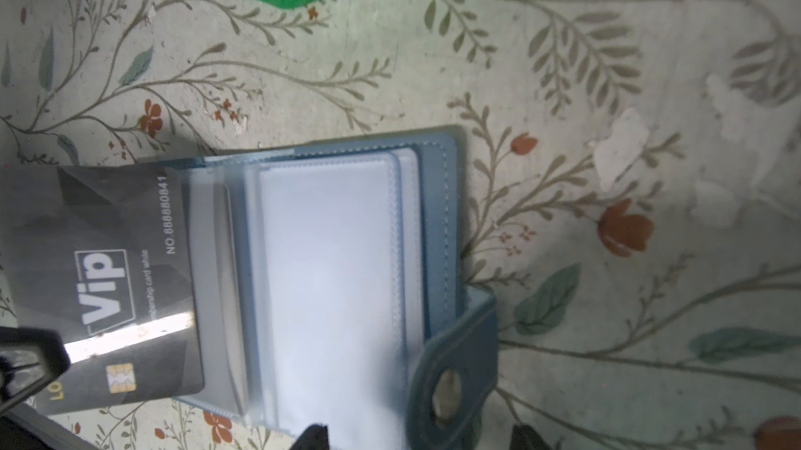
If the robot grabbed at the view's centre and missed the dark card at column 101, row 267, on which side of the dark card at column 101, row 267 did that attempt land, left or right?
right

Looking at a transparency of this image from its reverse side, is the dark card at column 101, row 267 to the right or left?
right

